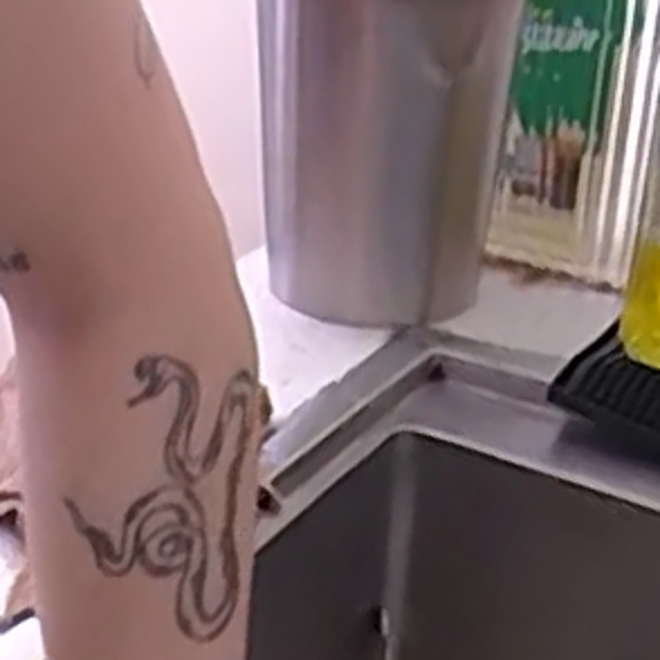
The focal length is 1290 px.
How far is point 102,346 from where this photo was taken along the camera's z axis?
1.017 ft

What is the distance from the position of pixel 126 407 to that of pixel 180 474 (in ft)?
0.080

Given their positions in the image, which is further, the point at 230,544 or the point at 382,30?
the point at 382,30

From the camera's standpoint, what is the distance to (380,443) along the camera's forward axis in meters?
0.589

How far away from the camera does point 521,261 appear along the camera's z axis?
29.57 inches

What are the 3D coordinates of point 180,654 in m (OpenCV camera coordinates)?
(-0.040, 0.087, 0.349)

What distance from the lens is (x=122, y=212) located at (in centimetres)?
30.1

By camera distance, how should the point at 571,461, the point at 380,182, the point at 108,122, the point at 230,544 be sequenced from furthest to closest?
1. the point at 380,182
2. the point at 571,461
3. the point at 230,544
4. the point at 108,122

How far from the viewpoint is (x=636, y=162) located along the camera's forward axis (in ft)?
2.355

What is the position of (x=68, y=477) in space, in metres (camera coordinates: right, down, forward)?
(-0.067, 0.037, 0.330)

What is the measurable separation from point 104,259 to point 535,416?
0.337 m

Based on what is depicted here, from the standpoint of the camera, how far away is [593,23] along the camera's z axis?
682mm

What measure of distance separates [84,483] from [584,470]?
0.287 meters

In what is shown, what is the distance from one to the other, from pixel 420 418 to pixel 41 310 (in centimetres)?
29.7

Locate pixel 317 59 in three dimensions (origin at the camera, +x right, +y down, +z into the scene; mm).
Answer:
(-6, -128, 606)

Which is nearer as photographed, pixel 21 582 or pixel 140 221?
pixel 140 221

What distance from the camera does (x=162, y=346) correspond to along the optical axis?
0.315 meters

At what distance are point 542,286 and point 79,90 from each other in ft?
1.534

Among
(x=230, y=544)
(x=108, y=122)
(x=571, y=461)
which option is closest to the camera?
(x=108, y=122)

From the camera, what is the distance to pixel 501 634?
2.176ft

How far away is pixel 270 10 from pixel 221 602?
340mm

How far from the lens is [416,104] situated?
1.968 feet

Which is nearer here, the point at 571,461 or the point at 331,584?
the point at 571,461
